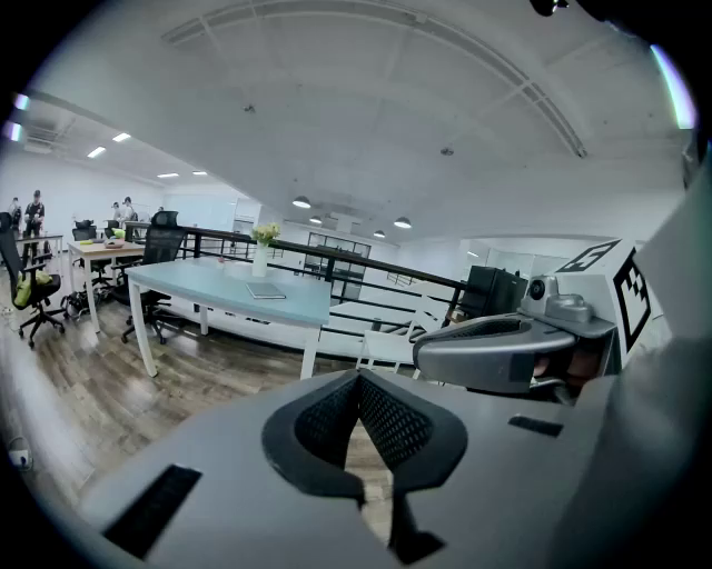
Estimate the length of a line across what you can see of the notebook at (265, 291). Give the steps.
Real span ≈ 16.2 cm
Endpoints: (249, 291), (282, 291)
Apparent span = 282 - 249 = 33 px
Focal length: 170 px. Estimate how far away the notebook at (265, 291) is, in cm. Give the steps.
Depth = focal length · real span / apparent span = 170 · 16.2 / 33 = 83.5 cm
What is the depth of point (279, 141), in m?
2.912
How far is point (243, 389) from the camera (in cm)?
95.7
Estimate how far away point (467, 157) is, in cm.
199.2
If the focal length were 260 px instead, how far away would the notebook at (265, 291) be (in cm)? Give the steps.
Depth = focal length · real span / apparent span = 260 · 16.2 / 33 = 127.6 cm
